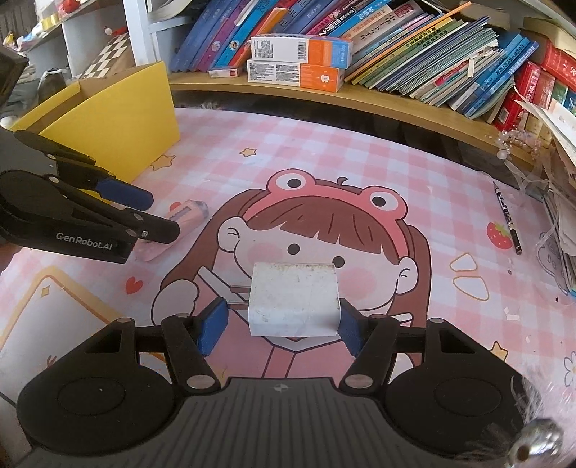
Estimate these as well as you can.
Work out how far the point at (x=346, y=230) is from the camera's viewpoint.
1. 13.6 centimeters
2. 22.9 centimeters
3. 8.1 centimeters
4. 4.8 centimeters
2
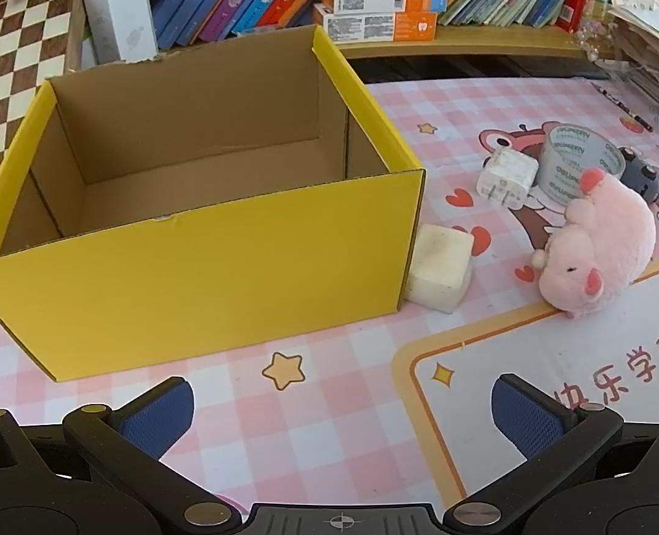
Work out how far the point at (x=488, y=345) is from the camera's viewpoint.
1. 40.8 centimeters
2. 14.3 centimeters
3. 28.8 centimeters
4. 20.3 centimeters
3
